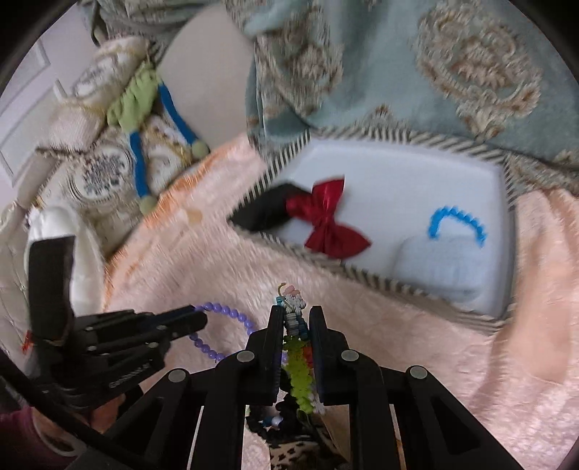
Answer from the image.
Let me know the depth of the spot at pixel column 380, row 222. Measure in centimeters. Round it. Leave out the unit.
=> 23
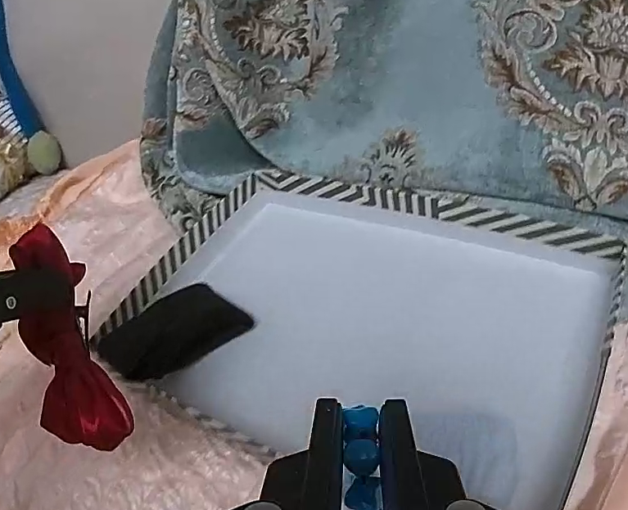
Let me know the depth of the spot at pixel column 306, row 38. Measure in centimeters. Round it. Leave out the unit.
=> 45
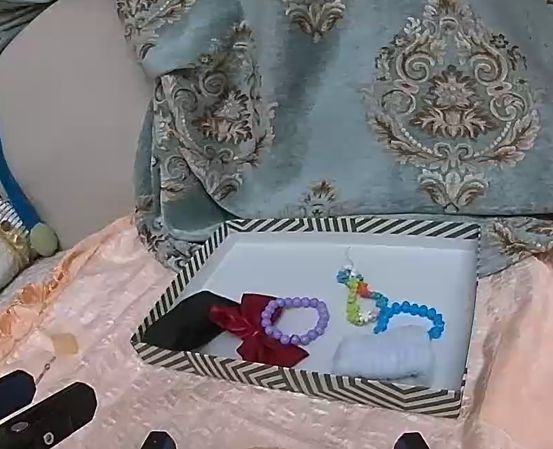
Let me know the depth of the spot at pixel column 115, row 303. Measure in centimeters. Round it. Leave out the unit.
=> 56
